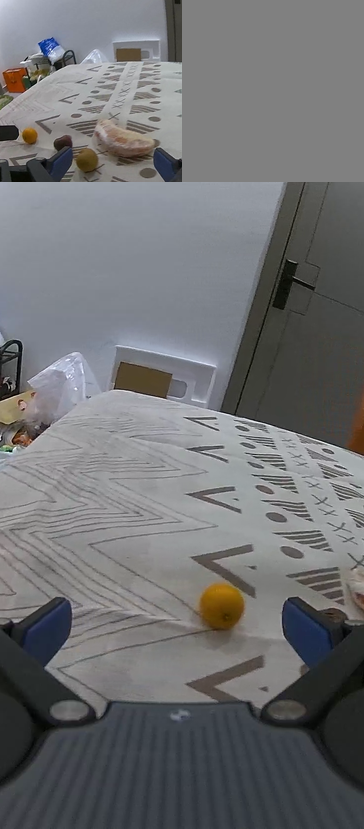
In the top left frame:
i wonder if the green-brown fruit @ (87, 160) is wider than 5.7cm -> No
